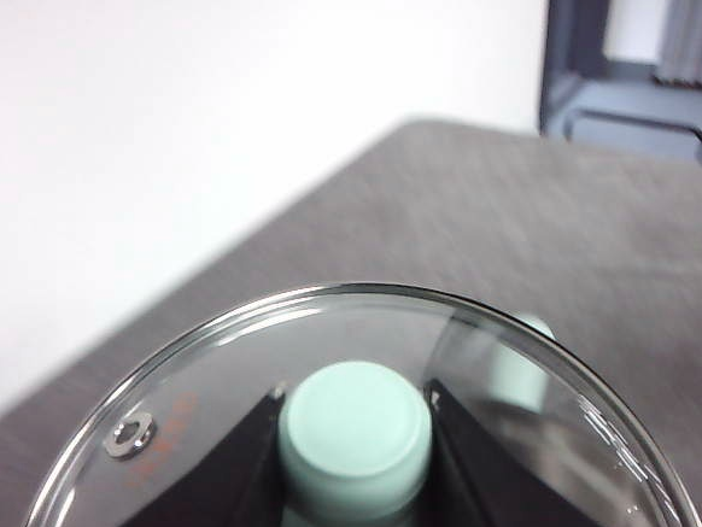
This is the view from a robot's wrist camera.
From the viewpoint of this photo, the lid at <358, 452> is 3.9 in away.
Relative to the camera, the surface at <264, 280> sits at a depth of 22.7 in.
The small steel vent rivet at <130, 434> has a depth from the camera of 6.5 in.
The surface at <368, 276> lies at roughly 22.3 in from the camera.
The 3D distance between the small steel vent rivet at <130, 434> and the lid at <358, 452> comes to 3.8 in.
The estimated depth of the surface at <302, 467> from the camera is 3.9 in.
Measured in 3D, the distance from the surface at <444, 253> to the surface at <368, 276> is 3.5 in.
